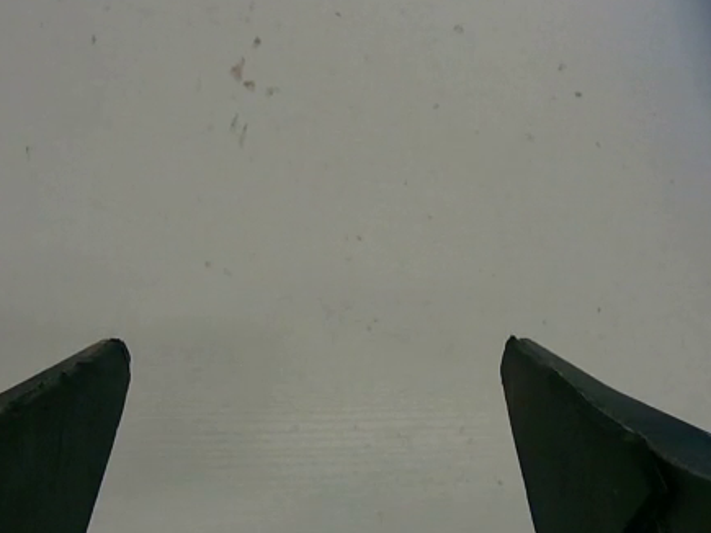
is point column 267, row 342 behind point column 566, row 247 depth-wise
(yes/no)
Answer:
no
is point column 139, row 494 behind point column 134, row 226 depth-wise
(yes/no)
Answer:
no
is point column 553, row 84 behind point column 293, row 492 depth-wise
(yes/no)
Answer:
yes
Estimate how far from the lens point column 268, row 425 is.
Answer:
341 mm
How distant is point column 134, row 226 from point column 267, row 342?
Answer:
101 mm
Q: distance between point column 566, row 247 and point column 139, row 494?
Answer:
306 mm
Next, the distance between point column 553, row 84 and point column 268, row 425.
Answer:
343 mm
